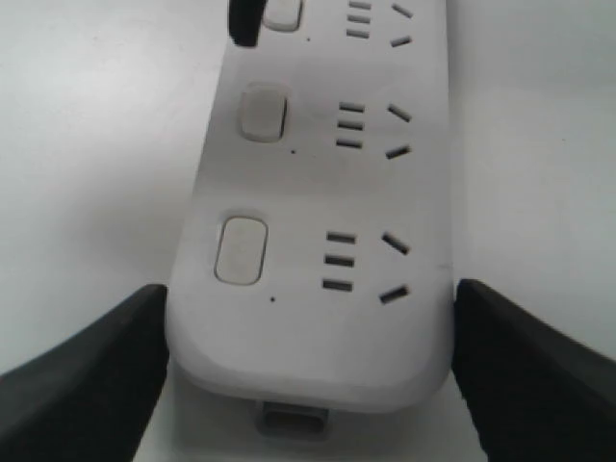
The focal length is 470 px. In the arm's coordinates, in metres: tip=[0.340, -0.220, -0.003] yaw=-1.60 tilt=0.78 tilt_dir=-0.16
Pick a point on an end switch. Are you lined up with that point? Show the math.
End switch: pixel (241, 250)
Where the gripper would land if it went straight down: (312, 335)
Gap right in the picture ≈ -0.020 m
Gap up in the picture ≈ 0.018 m
Picture right, in the arm's axes = (cos(yaw), sin(yaw)) = (cos(-1.60), sin(-1.60)) = (-0.029, -1.000)
Picture up, in the arm's axes = (-sin(yaw), cos(yaw)) = (1.000, -0.029)
Move = gap right × picture right + gap up × picture up = -0.020 × (-0.029, -1.000) + 0.018 × (1.000, -0.029) = (0.019, 0.019) m
New position = tip + move = (0.340, -0.220) + (0.019, 0.019) = (0.359, -0.201) m
Length of the move = √(0.019² + 0.019²) = 0.027 m
Lined up (within 0.02 m)? 0.027 ≥ 0.02, so no
